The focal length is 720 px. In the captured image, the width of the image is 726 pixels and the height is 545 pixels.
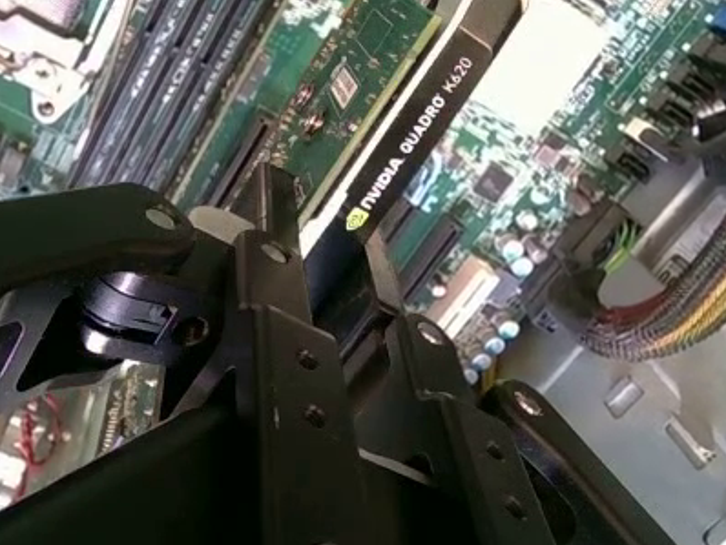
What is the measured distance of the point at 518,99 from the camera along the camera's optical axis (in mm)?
257

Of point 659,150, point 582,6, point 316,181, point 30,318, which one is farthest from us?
point 659,150

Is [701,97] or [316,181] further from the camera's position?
[701,97]

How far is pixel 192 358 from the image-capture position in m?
0.11

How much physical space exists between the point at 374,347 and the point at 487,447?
0.121ft

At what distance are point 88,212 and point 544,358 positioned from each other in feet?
0.76

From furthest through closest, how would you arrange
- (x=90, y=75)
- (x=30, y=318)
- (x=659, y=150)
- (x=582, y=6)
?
(x=659, y=150) → (x=582, y=6) → (x=90, y=75) → (x=30, y=318)

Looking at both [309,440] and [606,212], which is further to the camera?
[606,212]

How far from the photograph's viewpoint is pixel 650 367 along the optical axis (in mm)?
255

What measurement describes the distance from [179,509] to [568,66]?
22.4 centimetres

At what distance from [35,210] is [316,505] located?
0.05 m

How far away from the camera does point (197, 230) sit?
120 millimetres

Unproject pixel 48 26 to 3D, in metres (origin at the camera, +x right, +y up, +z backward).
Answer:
(-0.101, 0.079, -0.218)

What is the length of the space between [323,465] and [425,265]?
0.672ft

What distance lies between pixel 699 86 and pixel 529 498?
8.55 inches

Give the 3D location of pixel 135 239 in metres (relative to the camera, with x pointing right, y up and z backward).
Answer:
(-0.032, 0.005, -0.099)

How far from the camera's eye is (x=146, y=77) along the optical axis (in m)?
0.23

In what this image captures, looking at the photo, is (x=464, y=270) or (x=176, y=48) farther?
(x=464, y=270)

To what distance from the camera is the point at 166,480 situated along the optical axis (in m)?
0.07

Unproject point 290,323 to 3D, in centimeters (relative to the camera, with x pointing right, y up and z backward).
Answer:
(-1.0, -0.7, -9.9)

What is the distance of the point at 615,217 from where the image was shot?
27.0 centimetres

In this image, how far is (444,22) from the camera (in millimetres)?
135

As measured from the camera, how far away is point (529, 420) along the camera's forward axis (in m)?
0.12
